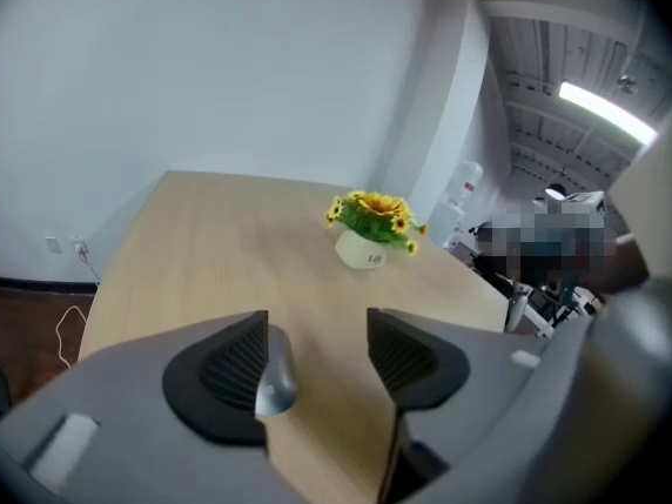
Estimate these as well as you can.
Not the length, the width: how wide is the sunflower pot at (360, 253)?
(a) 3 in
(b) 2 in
a
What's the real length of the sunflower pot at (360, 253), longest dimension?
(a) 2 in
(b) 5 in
b
